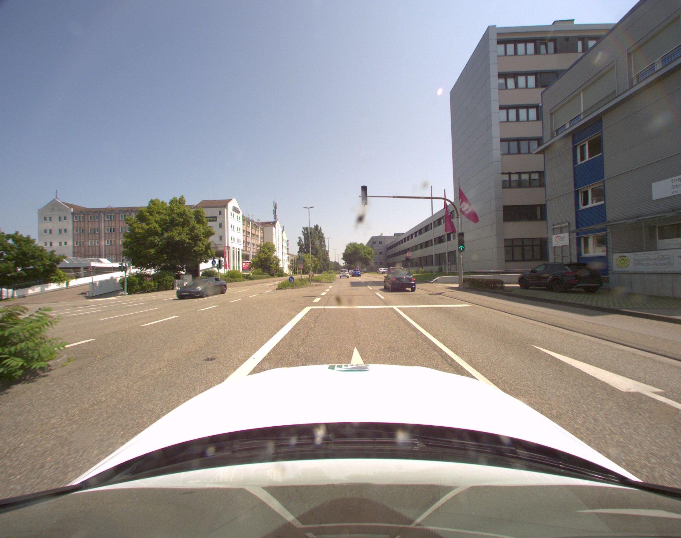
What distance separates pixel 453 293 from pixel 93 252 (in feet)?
256

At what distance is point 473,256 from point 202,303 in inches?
1083

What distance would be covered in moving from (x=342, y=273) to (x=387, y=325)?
3747cm

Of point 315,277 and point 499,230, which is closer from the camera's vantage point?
point 499,230

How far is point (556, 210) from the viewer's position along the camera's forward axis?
17.8 meters

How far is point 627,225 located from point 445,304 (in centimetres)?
1162

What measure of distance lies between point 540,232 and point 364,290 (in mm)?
19452

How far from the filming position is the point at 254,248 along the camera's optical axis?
248 feet

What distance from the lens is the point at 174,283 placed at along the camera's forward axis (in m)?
27.5

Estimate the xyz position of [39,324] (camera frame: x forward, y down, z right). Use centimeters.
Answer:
(386, 86, -464)

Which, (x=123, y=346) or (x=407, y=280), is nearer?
(x=123, y=346)

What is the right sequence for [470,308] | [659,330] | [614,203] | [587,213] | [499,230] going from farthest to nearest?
[499,230] → [587,213] → [614,203] → [470,308] → [659,330]

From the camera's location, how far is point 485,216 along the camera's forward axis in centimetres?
2659

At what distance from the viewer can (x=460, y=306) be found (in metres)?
10.0

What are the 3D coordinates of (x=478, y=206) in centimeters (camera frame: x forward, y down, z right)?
(2785, -659, 1455)

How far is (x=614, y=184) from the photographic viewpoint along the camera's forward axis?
45.8 ft

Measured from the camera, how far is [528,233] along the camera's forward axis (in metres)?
25.0

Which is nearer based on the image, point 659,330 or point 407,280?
point 659,330

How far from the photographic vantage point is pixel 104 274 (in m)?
39.7

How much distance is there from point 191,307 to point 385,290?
11746 mm

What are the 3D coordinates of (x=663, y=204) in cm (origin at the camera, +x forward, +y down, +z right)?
(1185, -288, 1480)

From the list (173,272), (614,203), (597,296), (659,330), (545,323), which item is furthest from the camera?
(173,272)

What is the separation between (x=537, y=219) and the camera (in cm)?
2513
